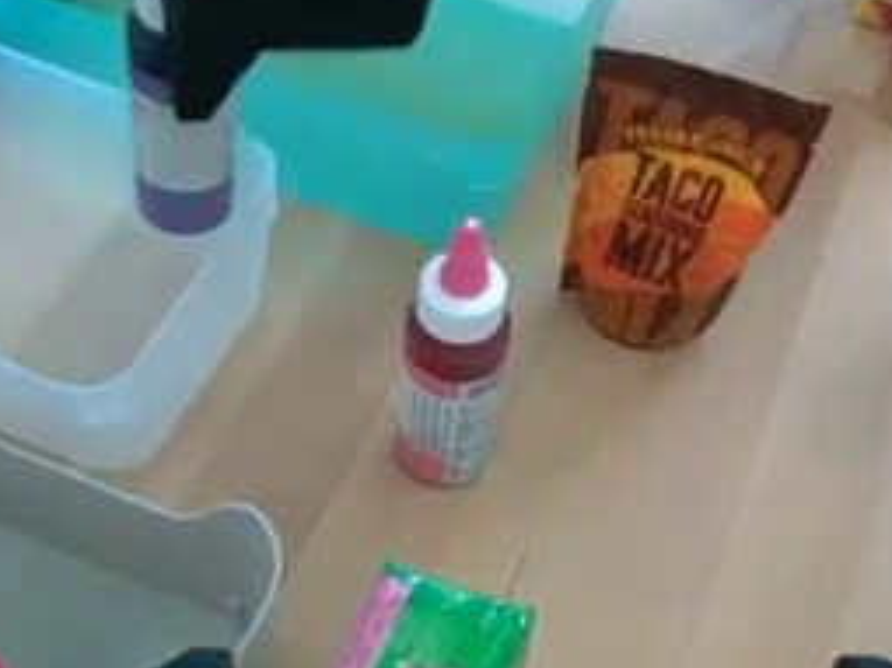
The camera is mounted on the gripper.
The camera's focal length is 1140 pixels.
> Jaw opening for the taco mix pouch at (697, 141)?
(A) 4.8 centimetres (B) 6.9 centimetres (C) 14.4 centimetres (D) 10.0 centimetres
(B) 6.9 centimetres
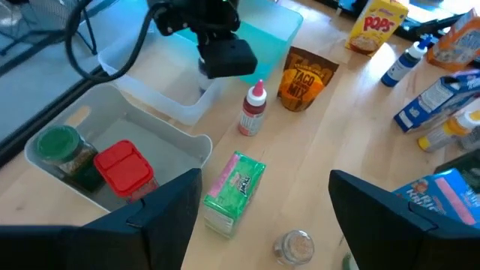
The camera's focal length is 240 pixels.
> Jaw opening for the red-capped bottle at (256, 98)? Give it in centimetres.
3.1 centimetres.
